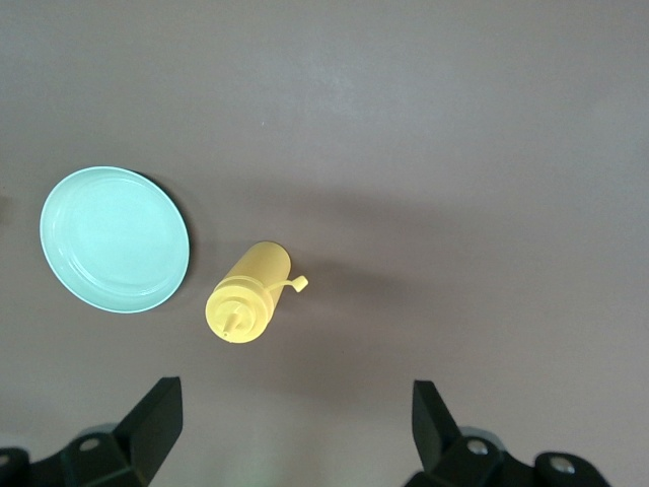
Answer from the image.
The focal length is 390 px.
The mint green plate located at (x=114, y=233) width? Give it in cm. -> Roughly 19.9 centimeters.
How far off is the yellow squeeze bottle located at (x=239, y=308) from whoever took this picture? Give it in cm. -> I'd say 37.2 centimeters.
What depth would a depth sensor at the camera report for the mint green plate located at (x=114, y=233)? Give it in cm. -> I'd estimate 52.9 centimeters.
